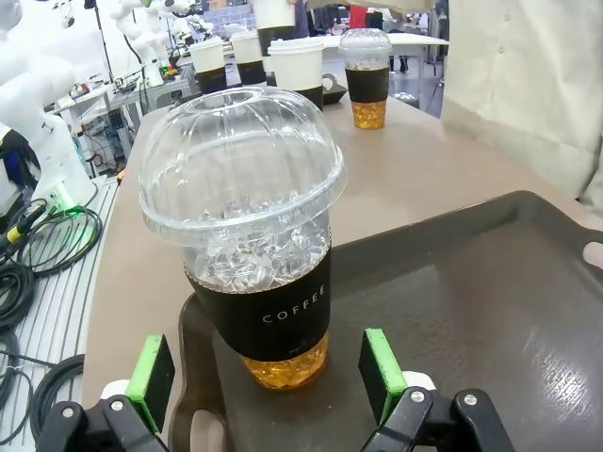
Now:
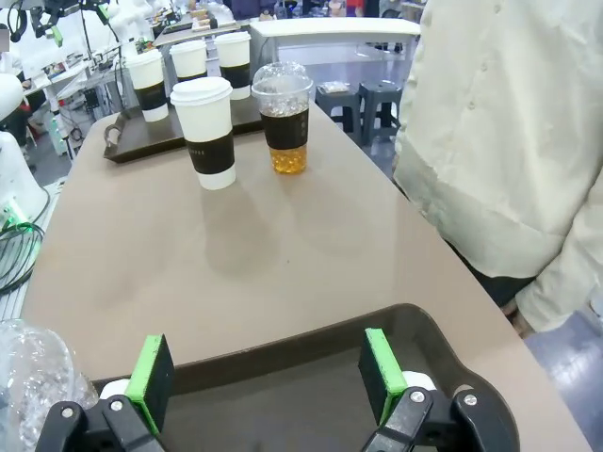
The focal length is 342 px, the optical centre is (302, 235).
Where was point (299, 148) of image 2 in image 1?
[381, 102]
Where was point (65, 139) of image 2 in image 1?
[89, 161]
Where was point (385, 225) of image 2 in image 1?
[471, 156]
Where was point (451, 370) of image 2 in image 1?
[573, 235]
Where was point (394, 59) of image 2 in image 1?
[401, 79]
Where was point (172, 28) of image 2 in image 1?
hidden
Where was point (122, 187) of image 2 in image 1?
hidden
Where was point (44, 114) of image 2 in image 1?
hidden
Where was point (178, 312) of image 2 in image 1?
hidden
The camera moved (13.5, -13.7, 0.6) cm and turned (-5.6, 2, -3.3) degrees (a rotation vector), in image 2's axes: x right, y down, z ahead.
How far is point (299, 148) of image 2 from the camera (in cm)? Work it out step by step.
Same point in image 1: (381, 102)
Lens distortion: too large to triangulate
Depth ≈ 52.5 cm
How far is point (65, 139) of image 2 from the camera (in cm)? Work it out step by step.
Same point in image 1: (89, 161)
Lens distortion: too large to triangulate
Depth ≈ 206.6 cm
